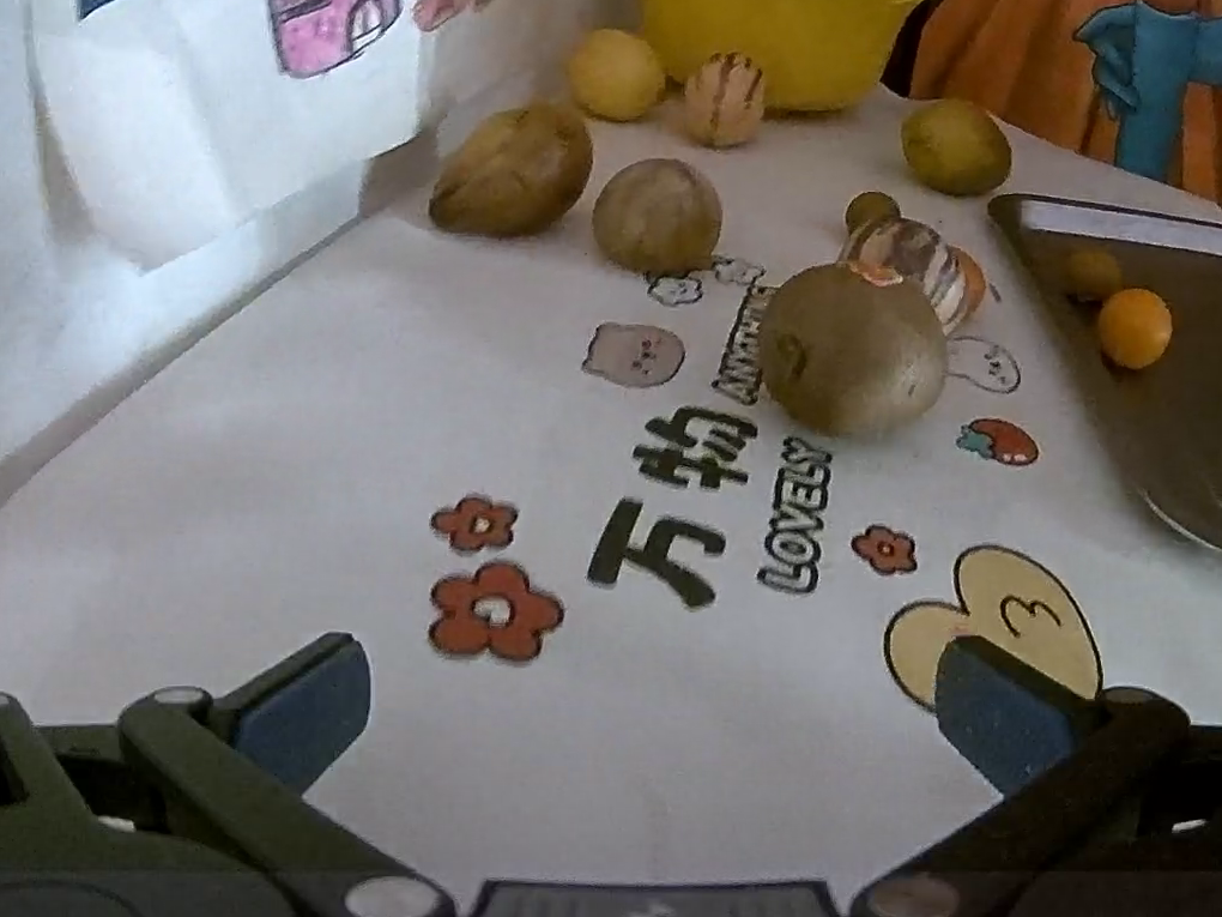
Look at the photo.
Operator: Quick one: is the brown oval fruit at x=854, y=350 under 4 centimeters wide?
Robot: nope
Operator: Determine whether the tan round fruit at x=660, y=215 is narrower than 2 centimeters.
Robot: nope
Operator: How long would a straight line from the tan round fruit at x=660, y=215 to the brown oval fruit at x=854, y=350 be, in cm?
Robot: 11.9
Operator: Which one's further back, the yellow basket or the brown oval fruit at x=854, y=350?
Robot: yellow basket
